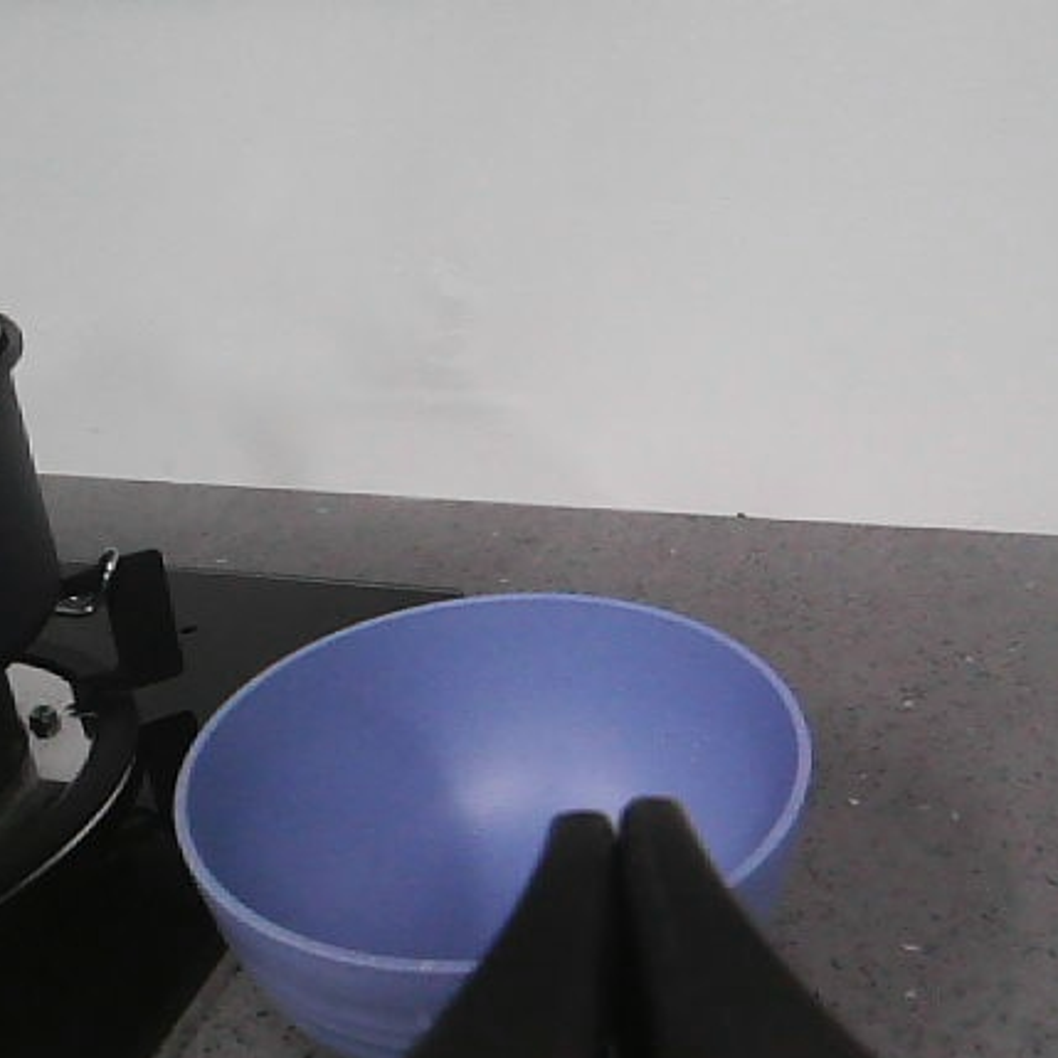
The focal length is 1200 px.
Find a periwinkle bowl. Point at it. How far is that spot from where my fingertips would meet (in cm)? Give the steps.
Where the fingertips would meet: pixel (628, 894), depth ≈ 11.7 cm
Periwinkle bowl: pixel (368, 802), depth ≈ 33.4 cm
Forward = object depth - fingertip depth = 33.4 - 11.7 = 21.7 cm
Right of the fingertips ≈ -7.0 cm
Down from the fingertips ≈ 3.3 cm
Total distance = sqrt(forward^2 + right^2 + down^2) = sqrt(21.7^2 + (-7.0)^2 + 3.3^2) = 23.0 cm
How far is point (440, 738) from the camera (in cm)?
34.6
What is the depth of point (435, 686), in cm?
34.7
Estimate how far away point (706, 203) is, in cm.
51.4
